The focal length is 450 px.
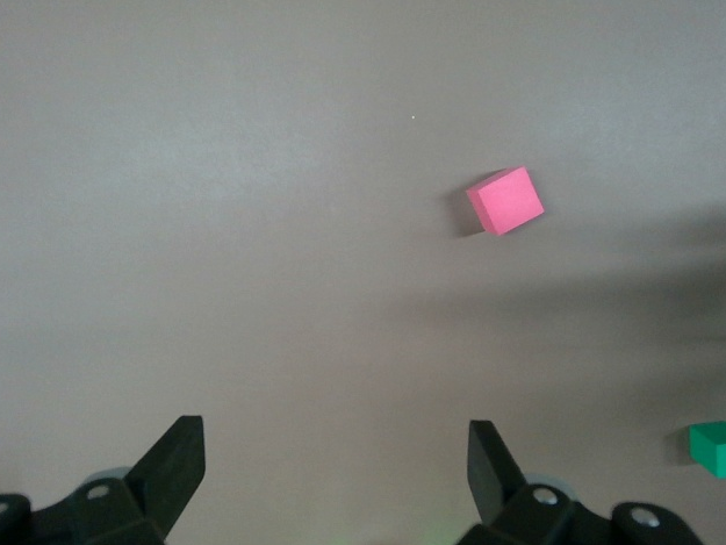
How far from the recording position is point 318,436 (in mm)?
640

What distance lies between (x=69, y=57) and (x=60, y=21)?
4.0cm

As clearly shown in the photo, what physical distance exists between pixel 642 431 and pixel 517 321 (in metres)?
0.249

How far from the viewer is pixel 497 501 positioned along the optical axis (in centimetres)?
11.7

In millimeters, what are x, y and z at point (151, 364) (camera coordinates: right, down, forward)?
(-294, 128, 624)

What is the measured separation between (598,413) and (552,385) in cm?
8.1

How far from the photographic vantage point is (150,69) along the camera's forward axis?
0.552 metres

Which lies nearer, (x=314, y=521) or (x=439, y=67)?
(x=439, y=67)

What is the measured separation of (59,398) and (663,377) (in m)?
0.849

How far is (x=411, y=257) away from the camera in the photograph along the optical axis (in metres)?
0.591

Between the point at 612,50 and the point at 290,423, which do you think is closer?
the point at 612,50

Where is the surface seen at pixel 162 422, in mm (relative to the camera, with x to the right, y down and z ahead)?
(-288, 214, 640)

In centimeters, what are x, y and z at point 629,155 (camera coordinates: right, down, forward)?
(33.5, -14.8, 56.2)

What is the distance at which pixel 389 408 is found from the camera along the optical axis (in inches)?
24.82

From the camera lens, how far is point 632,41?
0.538m

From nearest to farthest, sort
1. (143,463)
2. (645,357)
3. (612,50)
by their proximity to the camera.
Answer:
(143,463), (612,50), (645,357)

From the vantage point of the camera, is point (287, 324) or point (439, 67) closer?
point (439, 67)

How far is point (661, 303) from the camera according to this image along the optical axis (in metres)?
0.596

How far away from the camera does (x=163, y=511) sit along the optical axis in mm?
123

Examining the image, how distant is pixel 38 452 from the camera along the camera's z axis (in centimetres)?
65.2

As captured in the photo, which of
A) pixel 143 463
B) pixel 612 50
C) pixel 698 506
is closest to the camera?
pixel 143 463

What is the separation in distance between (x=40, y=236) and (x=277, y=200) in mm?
321

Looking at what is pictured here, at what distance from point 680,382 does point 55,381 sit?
0.875 m
